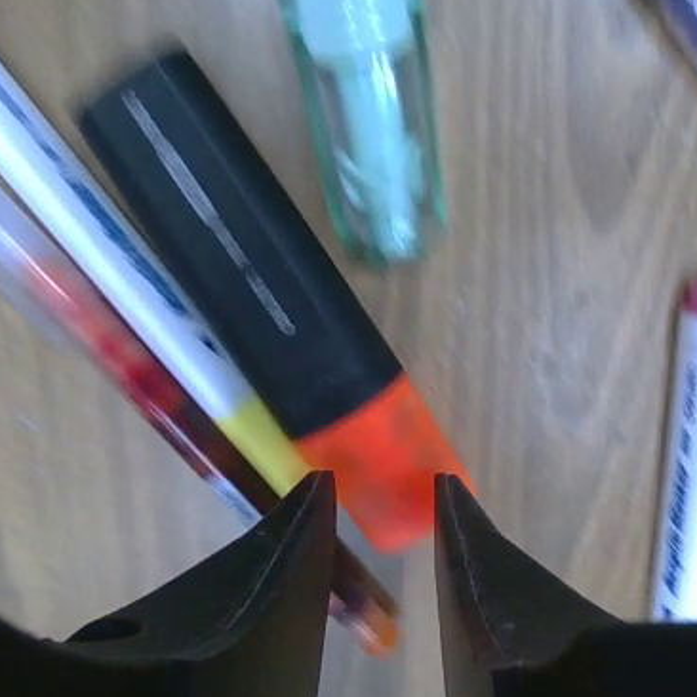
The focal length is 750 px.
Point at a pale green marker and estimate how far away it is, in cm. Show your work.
Position in the image: (362, 101)
Edges: (304, 100), (431, 82)
Size in the image = sqrt((431 - 304)^2 + (100 - 82)^2) = 128 px
Real size: about 2.4 cm
Depth = focal length * real size / size in the image = 750 * 2.4 / 128 = 14.1 cm
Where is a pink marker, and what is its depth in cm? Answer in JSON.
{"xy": [696, 444], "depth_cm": 16.4}
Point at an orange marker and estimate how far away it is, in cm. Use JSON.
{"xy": [267, 311], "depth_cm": 14.0}
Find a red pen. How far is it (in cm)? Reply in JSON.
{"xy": [86, 339], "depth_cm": 14.8}
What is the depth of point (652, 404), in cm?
16.8
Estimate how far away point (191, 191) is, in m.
0.134
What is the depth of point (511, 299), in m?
0.158
